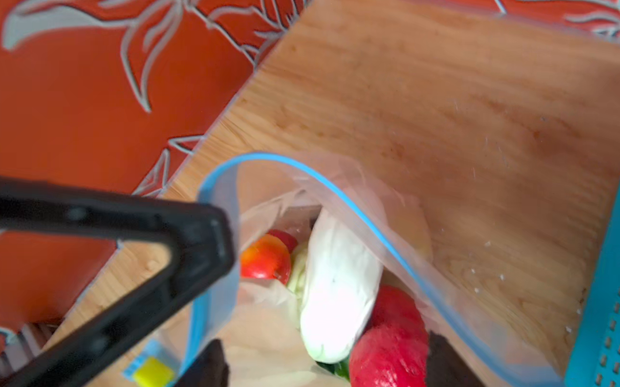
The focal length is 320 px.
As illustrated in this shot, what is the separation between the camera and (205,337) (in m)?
0.125

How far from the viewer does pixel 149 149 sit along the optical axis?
530 millimetres

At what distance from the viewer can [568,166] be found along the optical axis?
13.34 inches

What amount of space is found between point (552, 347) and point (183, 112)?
0.565 metres

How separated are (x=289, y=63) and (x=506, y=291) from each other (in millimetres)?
437

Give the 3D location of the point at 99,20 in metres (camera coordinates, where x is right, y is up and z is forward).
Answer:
(-0.262, 0.203, 0.402)

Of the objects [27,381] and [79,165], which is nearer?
[27,381]

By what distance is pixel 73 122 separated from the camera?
17.02 inches

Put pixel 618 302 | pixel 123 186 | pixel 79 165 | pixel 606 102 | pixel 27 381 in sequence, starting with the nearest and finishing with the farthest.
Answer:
pixel 27 381 → pixel 618 302 → pixel 606 102 → pixel 79 165 → pixel 123 186

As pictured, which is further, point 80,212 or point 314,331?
point 314,331

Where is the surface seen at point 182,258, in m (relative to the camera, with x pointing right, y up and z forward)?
(-0.030, -0.014, 0.081)

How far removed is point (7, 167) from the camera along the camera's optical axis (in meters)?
0.403

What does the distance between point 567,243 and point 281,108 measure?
1.310 feet

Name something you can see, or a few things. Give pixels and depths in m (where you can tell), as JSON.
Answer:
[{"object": "white cucumber", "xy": [338, 284], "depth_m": 0.217}, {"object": "orange-red mango", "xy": [265, 258]}, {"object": "yellow slider", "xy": [154, 376]}]

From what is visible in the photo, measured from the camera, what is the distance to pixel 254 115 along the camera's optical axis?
517 millimetres

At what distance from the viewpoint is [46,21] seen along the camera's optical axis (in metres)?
0.366

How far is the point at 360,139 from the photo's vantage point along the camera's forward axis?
1.438 ft

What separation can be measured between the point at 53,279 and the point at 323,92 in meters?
0.480
